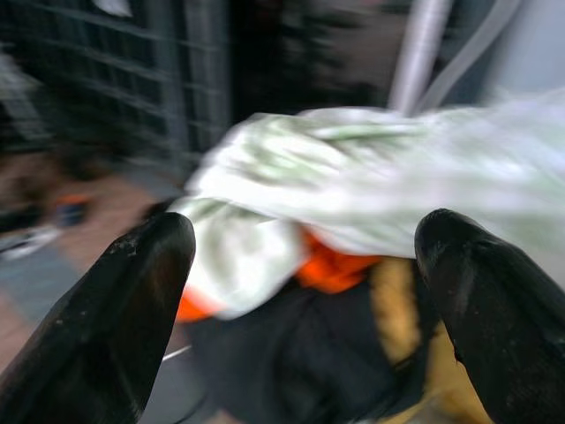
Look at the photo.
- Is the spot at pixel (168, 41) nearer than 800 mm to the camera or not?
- No
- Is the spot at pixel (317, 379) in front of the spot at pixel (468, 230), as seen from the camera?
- No
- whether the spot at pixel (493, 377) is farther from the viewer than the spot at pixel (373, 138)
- No
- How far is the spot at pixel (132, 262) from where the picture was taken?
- ~70 mm
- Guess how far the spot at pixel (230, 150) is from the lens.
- ~329 mm
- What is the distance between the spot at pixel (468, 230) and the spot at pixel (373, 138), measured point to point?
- ~226 mm
